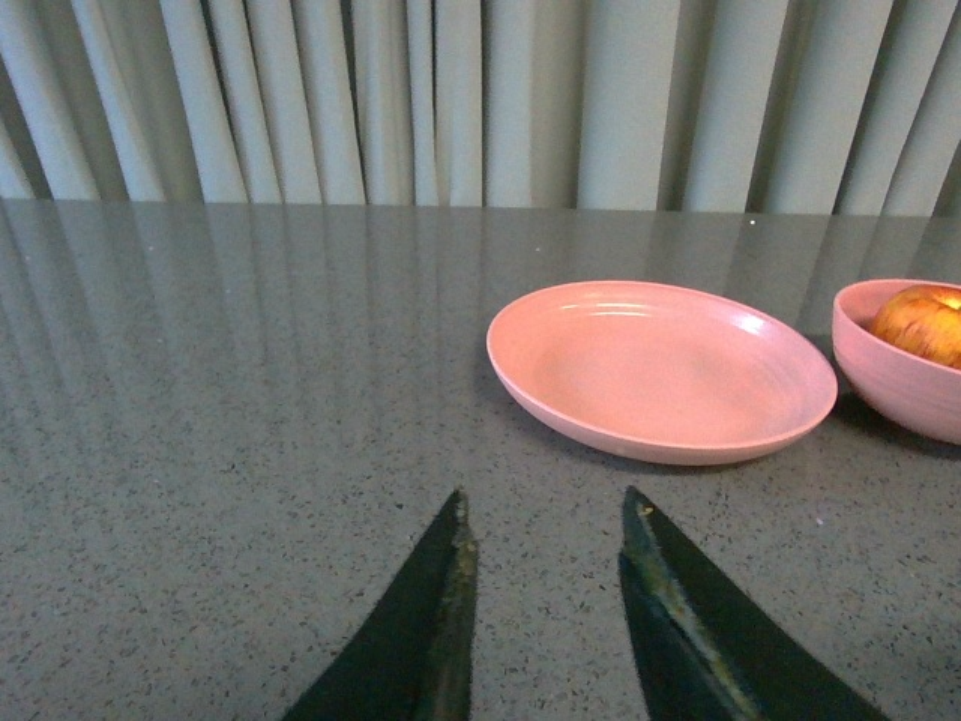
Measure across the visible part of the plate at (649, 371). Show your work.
Actual size ≈ 18.2 cm
Edge pixels: (487, 341), (833, 405)
Apparent size = √((833 - 487)² + (405 - 341)²) = 352 px
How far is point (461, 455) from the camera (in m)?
0.300
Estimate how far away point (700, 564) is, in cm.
7.8
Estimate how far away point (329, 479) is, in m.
0.283
